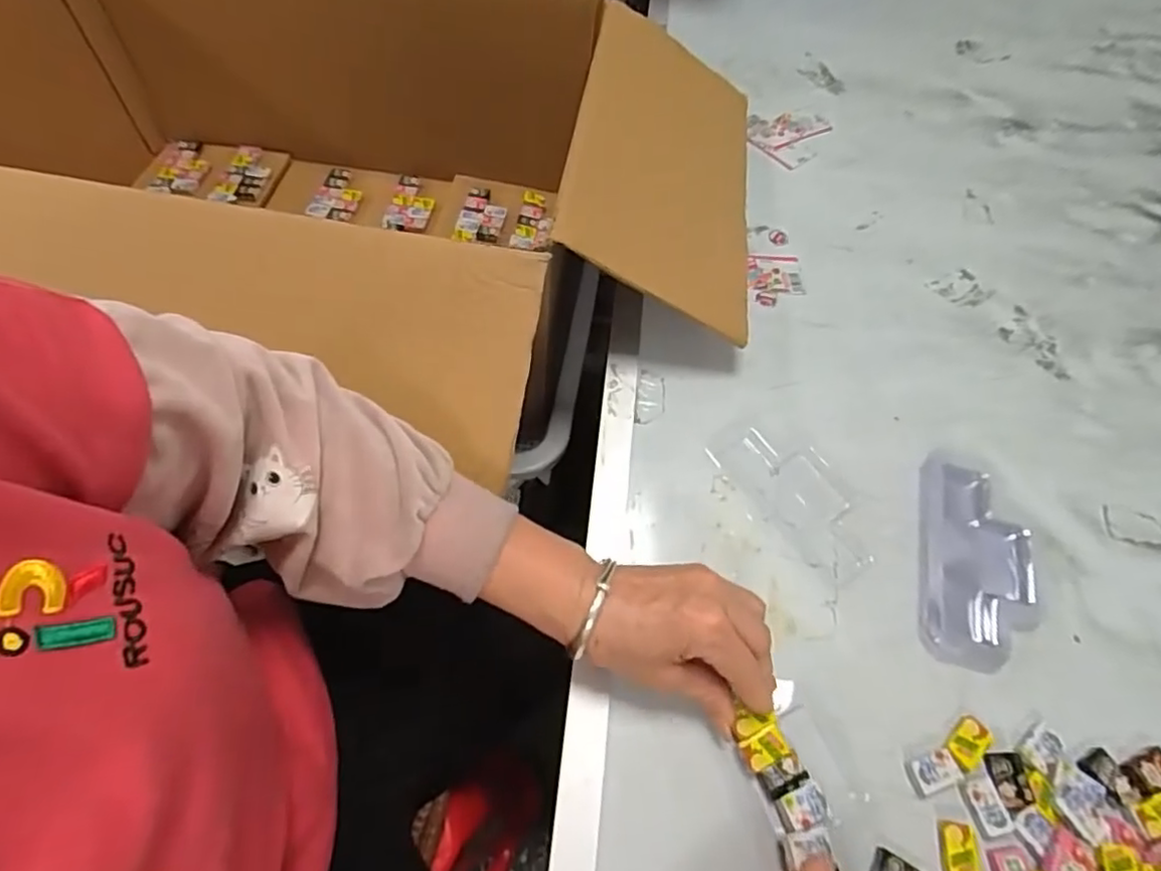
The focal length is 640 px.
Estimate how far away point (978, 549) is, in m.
0.423
